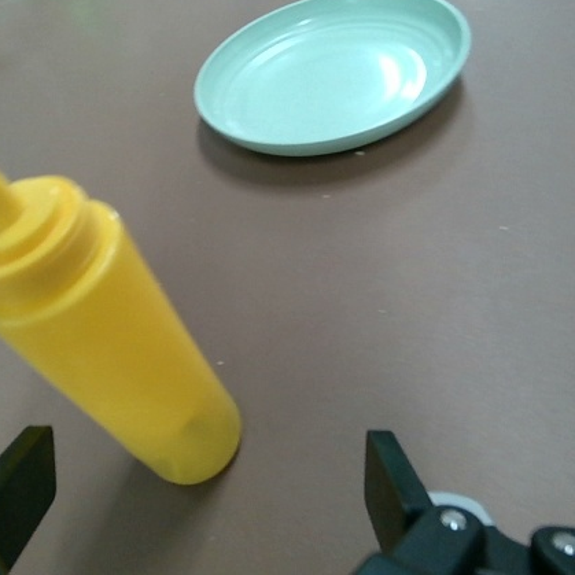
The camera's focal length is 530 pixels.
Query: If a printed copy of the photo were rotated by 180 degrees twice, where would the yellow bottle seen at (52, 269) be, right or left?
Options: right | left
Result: left
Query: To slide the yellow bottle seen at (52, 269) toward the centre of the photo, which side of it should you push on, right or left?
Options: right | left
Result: left
